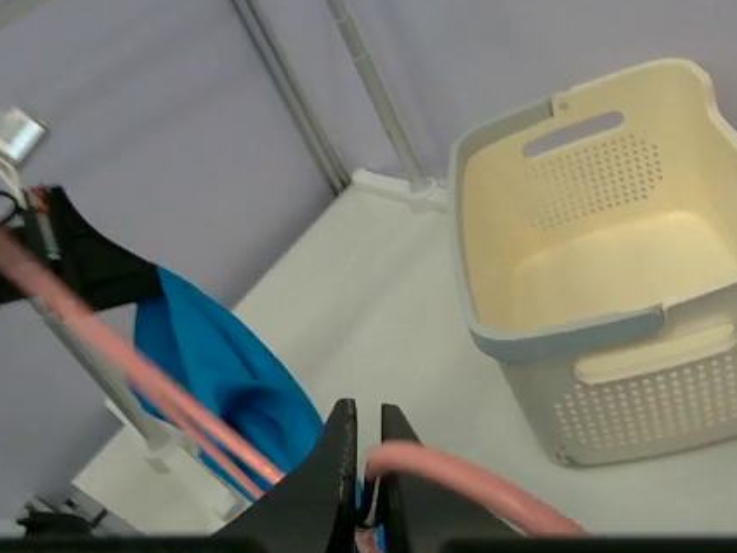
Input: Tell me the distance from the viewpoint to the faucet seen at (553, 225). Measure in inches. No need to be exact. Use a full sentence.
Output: This image doesn't seem to have a faucet in it.
